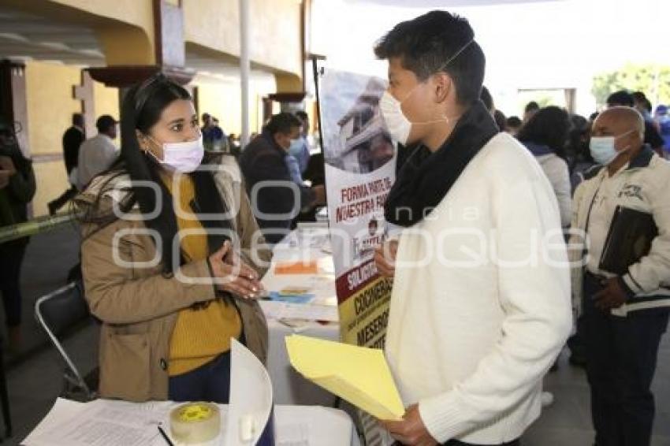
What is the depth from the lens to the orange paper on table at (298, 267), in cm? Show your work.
Edges: (273, 268), (317, 267)
True size across the line of sight ≈ 22.8 cm
Apparent size = √((317 - 273)² + (268 - 267)²) = 44 px
Focal length ≈ 550 px
Distance = focal length × true size / apparent size = 550 × 22.8 / 44 = 285.0 cm
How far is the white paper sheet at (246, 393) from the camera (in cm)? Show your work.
Edges: (239, 341), (231, 445)
True size across the line of sight ≈ 17.5 cm
Apparent size = √((239 - 231)² + (445 - 341)²) = 104 px
Distance = focal length × true size / apparent size = 550 × 17.5 / 104 = 92.5 cm
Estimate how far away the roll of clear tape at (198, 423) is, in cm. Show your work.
Edges: (168, 423), (221, 423)
True size across the line of sight ≈ 10.3 cm
Apparent size = 221 - 168 = 53 px
Distance = focal length × true size / apparent size = 550 × 10.3 / 53 = 106.9 cm
